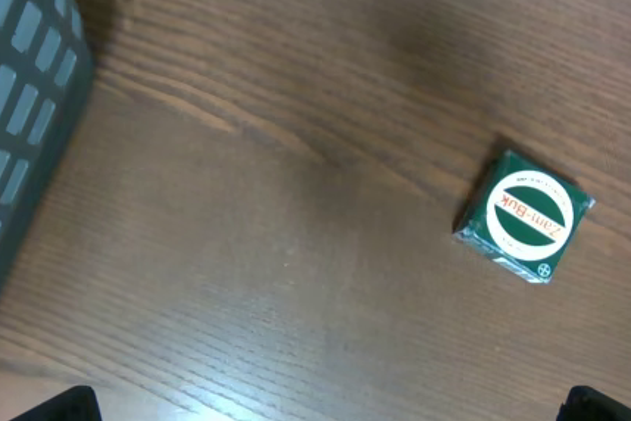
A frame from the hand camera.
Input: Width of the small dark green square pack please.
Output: approximately 6.3cm
